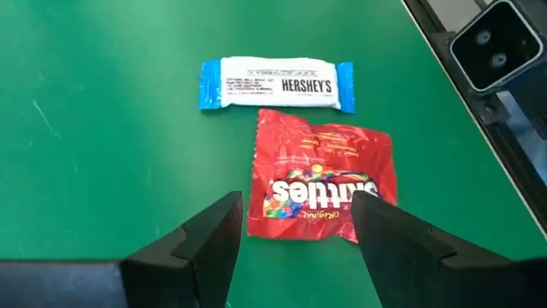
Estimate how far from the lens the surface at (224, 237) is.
7.9 centimeters
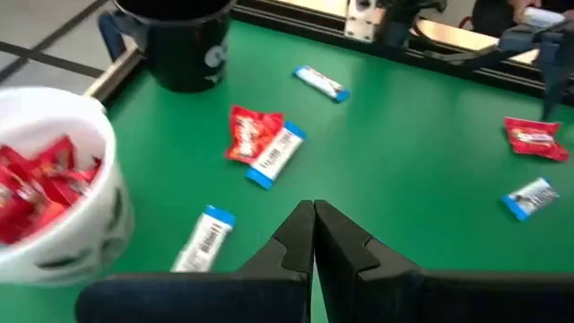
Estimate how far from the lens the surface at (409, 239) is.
32.7 centimeters
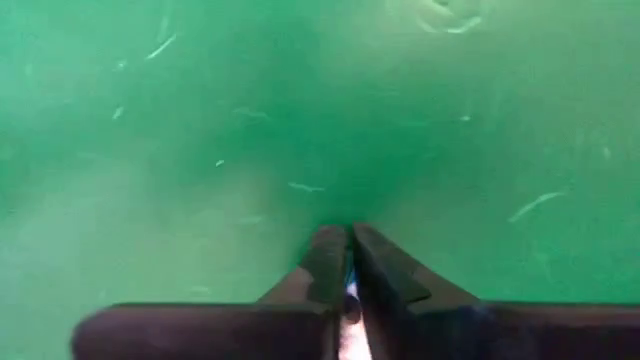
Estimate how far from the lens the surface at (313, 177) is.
9.1 centimeters
